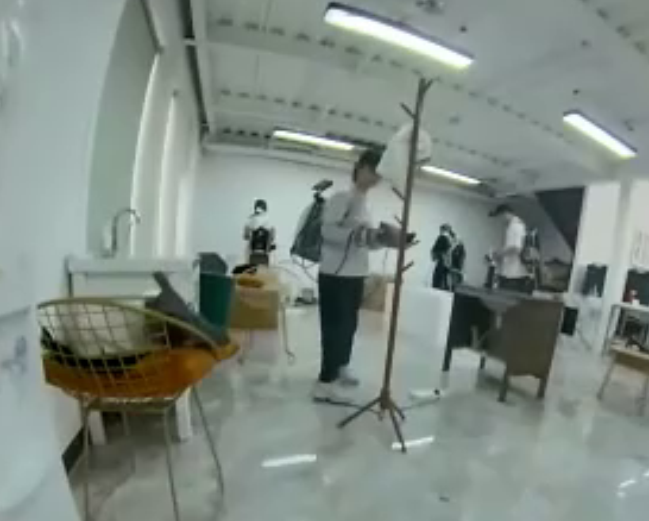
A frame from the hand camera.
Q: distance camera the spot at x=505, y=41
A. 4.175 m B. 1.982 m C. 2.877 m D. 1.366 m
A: C. 2.877 m
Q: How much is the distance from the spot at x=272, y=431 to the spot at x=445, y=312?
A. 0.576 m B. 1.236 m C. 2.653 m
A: C. 2.653 m
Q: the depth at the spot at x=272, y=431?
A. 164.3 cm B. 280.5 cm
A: A. 164.3 cm
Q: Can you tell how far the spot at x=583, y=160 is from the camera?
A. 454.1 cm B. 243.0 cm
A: A. 454.1 cm
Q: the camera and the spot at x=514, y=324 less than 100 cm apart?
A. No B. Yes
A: A. No
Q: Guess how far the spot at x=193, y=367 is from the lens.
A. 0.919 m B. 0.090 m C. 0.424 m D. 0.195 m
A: A. 0.919 m
